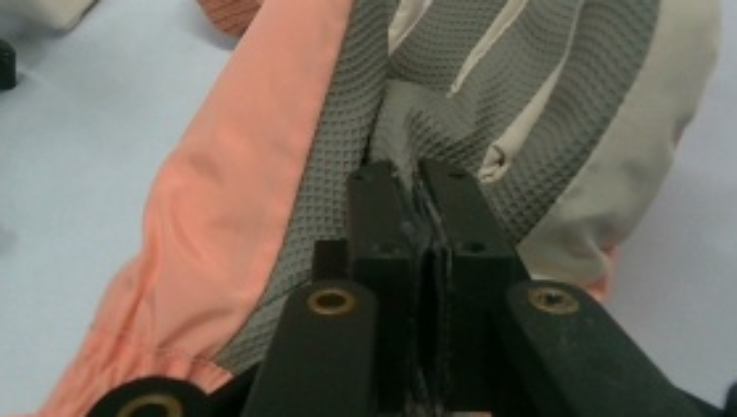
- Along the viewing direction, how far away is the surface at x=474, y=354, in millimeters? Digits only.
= 77
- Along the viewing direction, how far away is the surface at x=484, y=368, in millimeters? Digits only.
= 78
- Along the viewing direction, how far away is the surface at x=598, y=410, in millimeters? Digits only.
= 54
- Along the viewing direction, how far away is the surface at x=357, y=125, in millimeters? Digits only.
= 109
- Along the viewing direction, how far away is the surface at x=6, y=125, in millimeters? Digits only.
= 235
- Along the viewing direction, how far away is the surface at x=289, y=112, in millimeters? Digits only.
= 114
